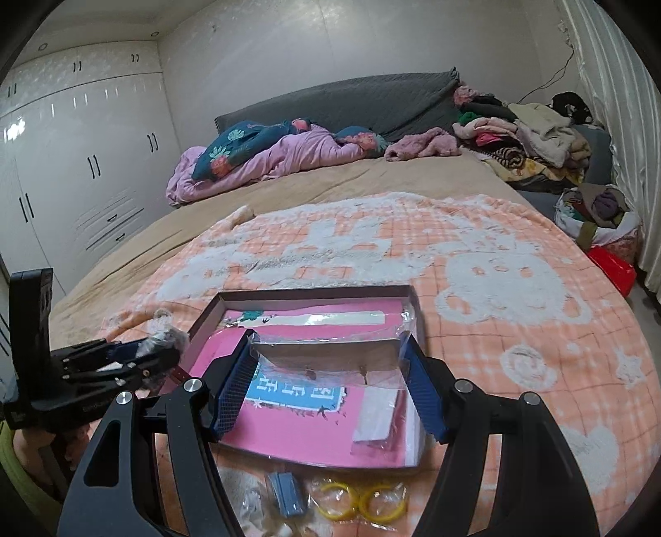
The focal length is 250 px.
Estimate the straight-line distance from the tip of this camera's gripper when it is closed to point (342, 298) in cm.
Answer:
21.7

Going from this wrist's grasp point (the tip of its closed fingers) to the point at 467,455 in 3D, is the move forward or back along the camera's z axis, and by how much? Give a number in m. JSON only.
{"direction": "back", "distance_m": 0.087}

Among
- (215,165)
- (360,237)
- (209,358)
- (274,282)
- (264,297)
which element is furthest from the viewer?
(215,165)

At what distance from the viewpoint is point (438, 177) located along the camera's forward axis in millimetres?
855

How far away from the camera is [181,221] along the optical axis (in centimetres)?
111.5

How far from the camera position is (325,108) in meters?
1.707

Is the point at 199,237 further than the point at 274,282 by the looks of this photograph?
Yes

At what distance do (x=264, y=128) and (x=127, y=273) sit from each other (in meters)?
1.250

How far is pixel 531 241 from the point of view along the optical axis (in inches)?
15.08

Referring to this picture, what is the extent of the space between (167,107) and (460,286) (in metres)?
3.261

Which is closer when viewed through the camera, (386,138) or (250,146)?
(250,146)

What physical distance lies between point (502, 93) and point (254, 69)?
2.161 m

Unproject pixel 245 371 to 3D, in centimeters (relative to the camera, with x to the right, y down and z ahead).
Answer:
(-3.3, 4.0, 9.2)

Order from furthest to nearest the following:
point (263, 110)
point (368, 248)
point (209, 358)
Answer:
point (263, 110) > point (368, 248) > point (209, 358)

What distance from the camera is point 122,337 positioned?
38.7 cm

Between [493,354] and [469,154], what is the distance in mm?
1359

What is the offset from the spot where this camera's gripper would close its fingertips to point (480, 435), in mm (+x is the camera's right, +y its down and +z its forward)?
(39, 7, -82)

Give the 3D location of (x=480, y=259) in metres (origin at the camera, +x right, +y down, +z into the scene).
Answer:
(0.267, -0.022, 0.387)

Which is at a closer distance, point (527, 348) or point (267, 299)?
point (527, 348)

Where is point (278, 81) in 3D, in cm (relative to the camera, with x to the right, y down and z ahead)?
(-44.5, -170.5, 177.1)

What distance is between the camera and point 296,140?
1.346 metres

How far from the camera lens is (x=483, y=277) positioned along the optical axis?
345mm

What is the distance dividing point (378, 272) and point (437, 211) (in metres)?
0.296

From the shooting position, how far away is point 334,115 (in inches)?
67.26

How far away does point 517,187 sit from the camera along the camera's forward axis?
1093 millimetres

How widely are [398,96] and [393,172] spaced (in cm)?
105.9

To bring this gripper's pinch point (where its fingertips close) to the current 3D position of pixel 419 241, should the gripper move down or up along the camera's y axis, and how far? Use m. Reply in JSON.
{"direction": "up", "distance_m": 0.097}
